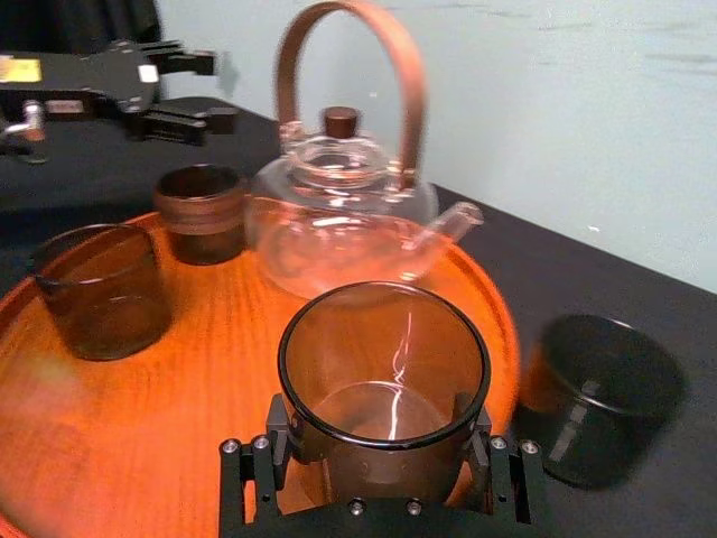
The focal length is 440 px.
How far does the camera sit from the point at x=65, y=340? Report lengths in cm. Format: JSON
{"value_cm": 25.7}

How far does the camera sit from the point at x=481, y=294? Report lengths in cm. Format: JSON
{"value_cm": 33.0}

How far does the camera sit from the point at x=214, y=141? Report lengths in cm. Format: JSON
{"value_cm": 61.3}

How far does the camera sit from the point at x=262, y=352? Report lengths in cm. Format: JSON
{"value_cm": 27.7}

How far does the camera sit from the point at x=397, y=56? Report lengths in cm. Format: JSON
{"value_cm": 24.1}

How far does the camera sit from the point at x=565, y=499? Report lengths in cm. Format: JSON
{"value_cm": 20.9}

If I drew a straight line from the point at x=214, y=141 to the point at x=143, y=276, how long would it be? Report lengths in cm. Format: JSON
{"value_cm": 41.1}

